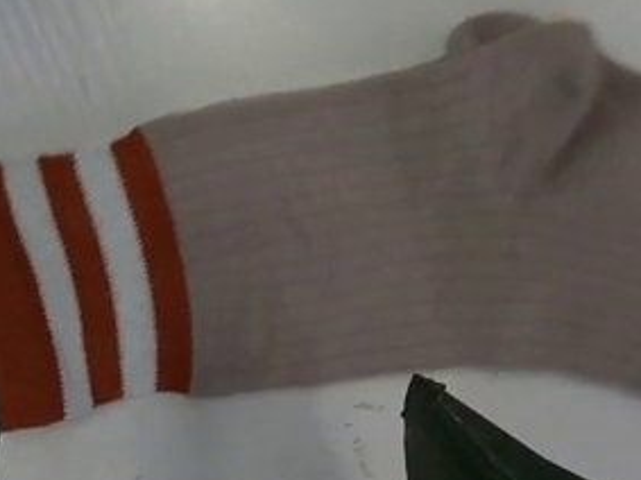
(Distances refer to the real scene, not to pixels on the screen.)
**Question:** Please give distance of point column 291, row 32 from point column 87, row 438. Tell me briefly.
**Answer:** Just about 4.9 inches.

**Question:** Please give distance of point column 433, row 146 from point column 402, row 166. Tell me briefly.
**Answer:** Just about 0.4 inches.

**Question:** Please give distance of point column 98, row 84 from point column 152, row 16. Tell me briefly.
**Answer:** Just about 0.9 inches.

